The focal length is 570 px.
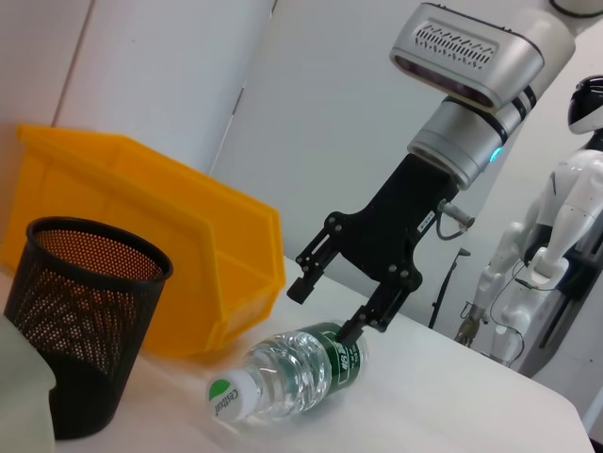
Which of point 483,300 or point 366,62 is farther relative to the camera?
point 483,300

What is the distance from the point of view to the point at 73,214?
17.79 inches

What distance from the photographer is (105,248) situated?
368 millimetres

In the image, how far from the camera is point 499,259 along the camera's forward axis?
222.5cm

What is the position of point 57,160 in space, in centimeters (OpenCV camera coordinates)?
(-18.3, -5.2, 44.4)

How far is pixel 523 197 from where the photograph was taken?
2635mm

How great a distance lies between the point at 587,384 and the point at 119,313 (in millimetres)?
1972

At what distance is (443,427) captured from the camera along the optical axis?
532 mm

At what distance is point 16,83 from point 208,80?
33.8cm

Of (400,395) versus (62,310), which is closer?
(62,310)

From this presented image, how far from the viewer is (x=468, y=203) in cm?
81.4

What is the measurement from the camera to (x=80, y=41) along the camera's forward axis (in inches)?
19.81

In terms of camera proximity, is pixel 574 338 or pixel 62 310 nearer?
pixel 62 310

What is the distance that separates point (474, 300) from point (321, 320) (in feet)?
5.922

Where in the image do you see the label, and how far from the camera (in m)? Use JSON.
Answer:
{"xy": [345, 357], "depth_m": 0.459}

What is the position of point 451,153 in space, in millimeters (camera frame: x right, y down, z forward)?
(112, -54, 410)

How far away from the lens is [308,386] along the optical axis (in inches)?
16.44

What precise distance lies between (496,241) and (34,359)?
2626 mm
